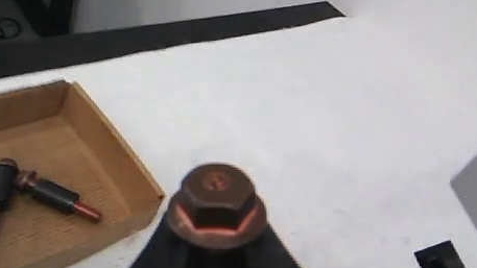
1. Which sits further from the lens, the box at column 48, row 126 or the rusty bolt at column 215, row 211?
box
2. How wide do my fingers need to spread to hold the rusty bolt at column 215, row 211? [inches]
0.7
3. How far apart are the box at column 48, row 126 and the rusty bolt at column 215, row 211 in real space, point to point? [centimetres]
41.9
